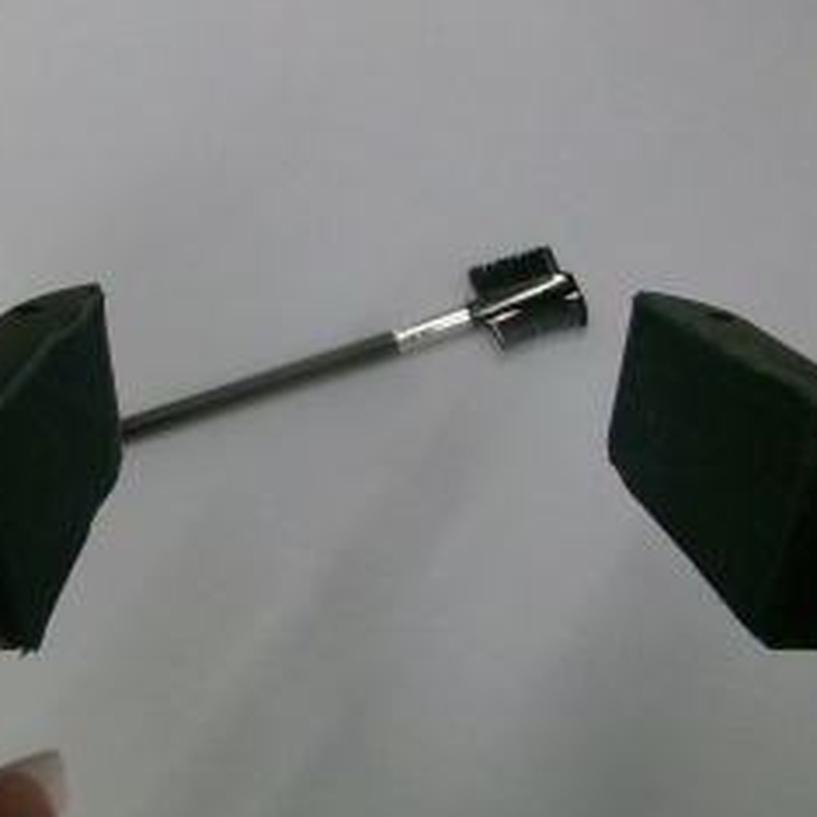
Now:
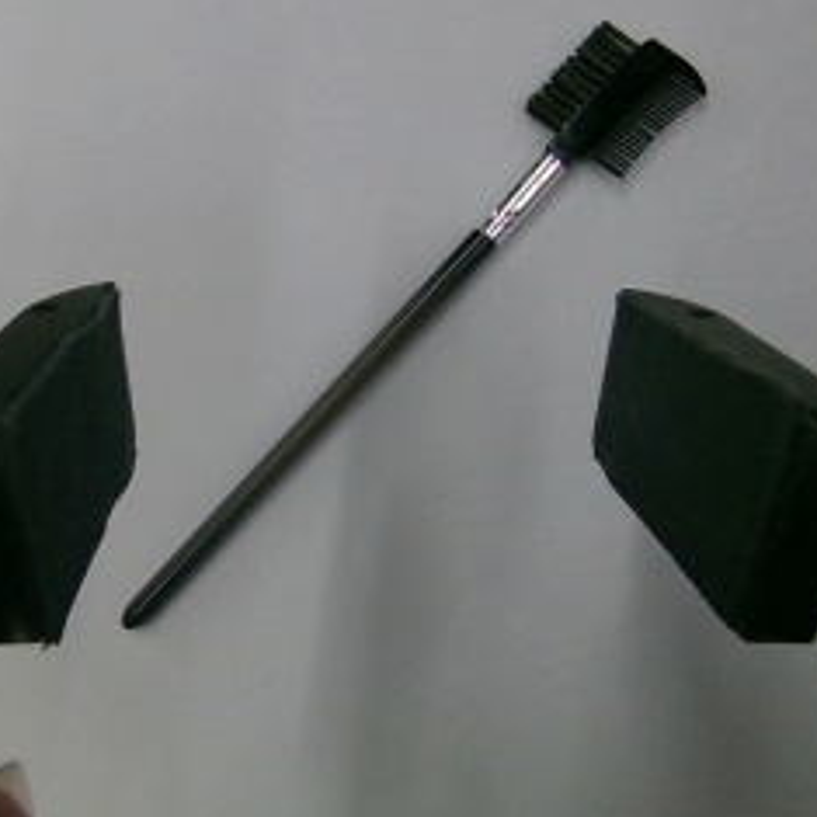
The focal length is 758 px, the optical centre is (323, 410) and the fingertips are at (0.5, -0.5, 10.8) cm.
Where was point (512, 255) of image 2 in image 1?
[408, 361]
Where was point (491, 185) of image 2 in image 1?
[425, 306]
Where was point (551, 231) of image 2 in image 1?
[443, 360]
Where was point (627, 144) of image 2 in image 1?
[518, 330]
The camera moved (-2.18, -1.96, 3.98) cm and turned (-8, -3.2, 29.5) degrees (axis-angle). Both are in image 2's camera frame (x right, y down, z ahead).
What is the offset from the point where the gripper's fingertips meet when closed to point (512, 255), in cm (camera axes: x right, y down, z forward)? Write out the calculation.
Same point in image 1: (408, 361)
Lens distortion: small
Corrected for the turn = (408, 361) rotated by (8, 3.2, -29.5) degrees = (388, 209)
Parallax in x = 388 - 512 = -124 px
Pixels from centre = 388 - 323 = 65 px
Depth = (focal length × move right - pixels from centre × move ahead) / parallax = (758 × (-2.18) - 65 × 3.98) / (-124) = (-1652.44 - 258.7) / (-124) = -1911.14 / (-124) = 15.4 cm
Right of the camera = (x - centre x) × depth / focal length = (512 - 323) × 15.4 / 758 = 3.8 cm
Down from the camera = (y - centre y) × depth / focal length = (255 - 410) × 15.4 / 758 = -3.1 cm
From the fingertips = (right, down, depth) - fingertips = (3.8, -3.1, 15.4) - (0.5, -0.5, 10.8) = (3.3, -2.6, 4.6) cm
Between the fingers? no
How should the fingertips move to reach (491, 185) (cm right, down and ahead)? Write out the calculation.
Same point in image 1: (425, 306)
Lens distortion: small
Corrected for the turn = (425, 306) rotated by (8, 3.2, -29.5) degrees = (376, 149)
Parallax in x = 376 - 491 = -115 px
Pixels from centre = 376 - 323 = 53 px
Depth = (focal length × move right - pixels from centre × move ahead) / parallax = (758 × (-2.18) - 53 × 3.98) / (-115) = (-1652.44 - 210.94) / (-115) = -1863.38 / (-115) = 16.2 cm
Right of the camera = (x - centre x) × depth / focal length = (491 - 323) × 16.2 / 758 = 3.6 cm
Down from the camera = (y - centre y) × depth / focal length = (185 - 410) × 16.2 / 758 = -4.8 cm
From the fingertips = (right, down, depth) - fingertips = (3.6, -4.8, 16.2) - (0.5, -0.5, 10.8) = (3.1, -4.3, 5.4) cm
Between the fingers? no
